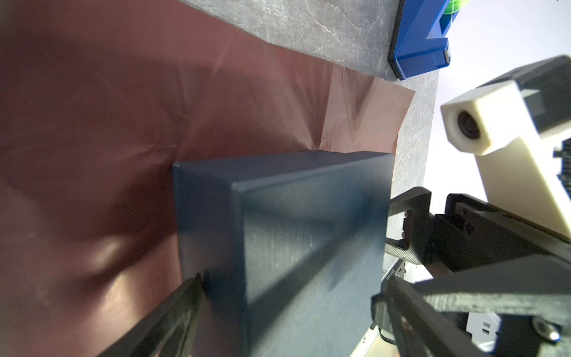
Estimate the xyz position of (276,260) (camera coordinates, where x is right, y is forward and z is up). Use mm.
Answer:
(-5, 80, -31)

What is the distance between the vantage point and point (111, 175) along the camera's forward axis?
9.6 centimetres

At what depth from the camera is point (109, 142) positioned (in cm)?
9.4

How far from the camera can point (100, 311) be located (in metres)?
0.101

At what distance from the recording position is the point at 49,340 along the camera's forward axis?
0.090 m

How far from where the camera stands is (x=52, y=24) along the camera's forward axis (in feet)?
0.255

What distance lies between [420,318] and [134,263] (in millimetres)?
134

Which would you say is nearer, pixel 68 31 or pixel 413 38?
pixel 68 31

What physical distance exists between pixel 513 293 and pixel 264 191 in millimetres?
109

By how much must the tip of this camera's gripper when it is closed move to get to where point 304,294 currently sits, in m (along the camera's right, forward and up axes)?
(0.008, 0.002, -0.002)

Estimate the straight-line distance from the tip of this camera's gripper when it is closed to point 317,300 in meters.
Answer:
0.021

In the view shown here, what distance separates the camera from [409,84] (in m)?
0.374

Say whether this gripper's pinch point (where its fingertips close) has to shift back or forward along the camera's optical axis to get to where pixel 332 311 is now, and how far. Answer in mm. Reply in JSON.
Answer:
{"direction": "forward", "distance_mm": 22}

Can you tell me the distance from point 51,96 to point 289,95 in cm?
13.4

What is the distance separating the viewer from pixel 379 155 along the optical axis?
0.456 feet

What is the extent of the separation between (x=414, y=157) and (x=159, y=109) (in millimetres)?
516

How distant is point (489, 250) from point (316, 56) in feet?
0.613

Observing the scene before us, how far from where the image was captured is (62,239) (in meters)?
0.088

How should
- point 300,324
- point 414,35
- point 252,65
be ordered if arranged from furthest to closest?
point 414,35 > point 252,65 > point 300,324

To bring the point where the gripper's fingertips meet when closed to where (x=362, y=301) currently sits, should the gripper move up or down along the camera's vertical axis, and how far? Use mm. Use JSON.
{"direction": "down", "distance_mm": 34}

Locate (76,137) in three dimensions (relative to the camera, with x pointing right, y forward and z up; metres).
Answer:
(-0.092, 0.086, 0.015)

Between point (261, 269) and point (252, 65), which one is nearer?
point (261, 269)

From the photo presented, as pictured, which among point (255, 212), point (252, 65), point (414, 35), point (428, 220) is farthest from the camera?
point (414, 35)

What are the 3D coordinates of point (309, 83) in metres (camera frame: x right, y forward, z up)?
(0.018, 0.183, 0.079)

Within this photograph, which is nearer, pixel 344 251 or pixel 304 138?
pixel 344 251

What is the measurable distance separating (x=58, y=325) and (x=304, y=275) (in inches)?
4.45

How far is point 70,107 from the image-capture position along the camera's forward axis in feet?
0.276
